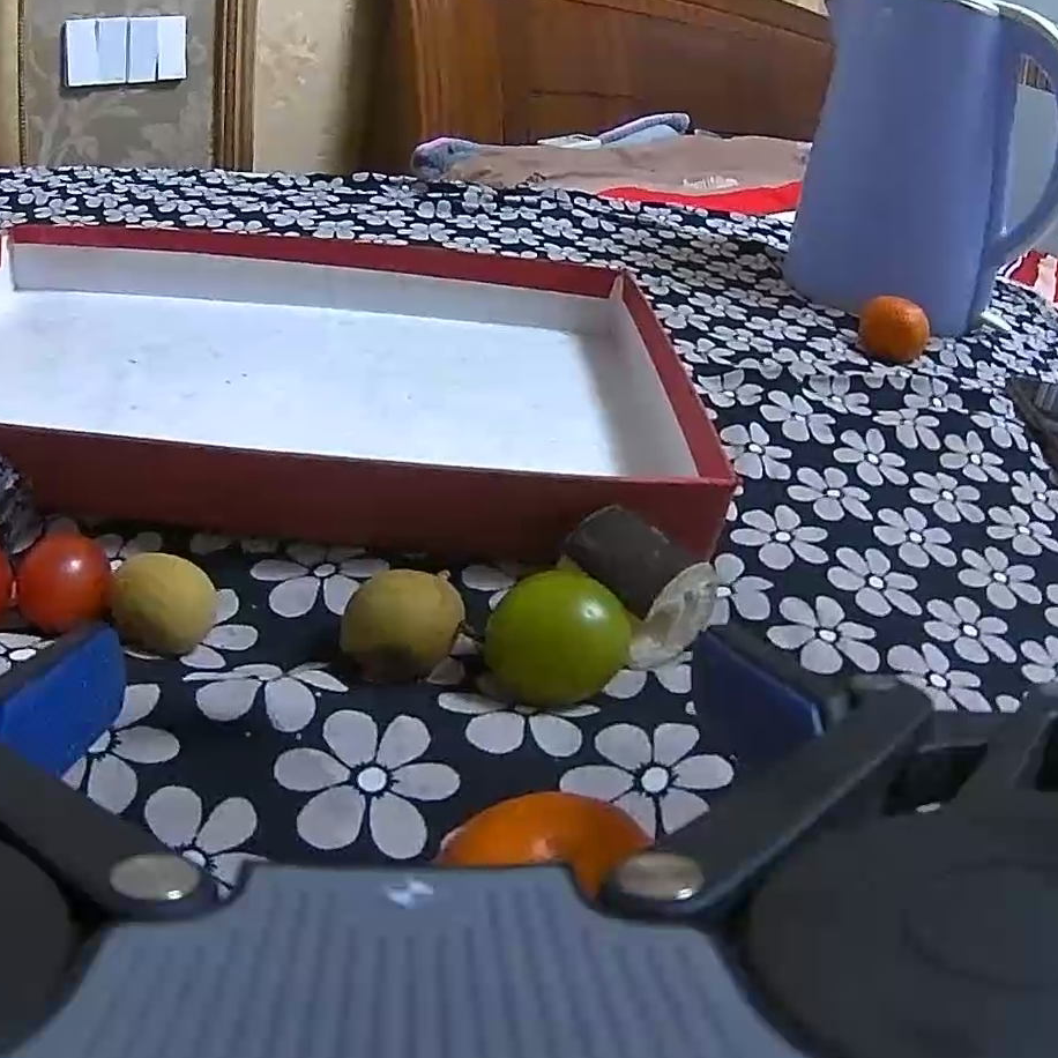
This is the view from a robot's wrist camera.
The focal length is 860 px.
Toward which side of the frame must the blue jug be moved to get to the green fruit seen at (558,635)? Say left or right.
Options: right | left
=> left
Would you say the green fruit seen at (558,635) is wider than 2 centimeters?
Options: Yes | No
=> Yes
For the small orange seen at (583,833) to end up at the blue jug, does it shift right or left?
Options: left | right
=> right
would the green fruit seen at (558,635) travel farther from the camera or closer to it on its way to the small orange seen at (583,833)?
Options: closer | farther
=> closer
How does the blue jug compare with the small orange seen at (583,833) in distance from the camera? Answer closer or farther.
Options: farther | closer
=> farther
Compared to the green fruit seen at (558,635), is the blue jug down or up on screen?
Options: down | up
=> up
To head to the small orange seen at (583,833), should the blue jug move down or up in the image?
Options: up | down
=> down
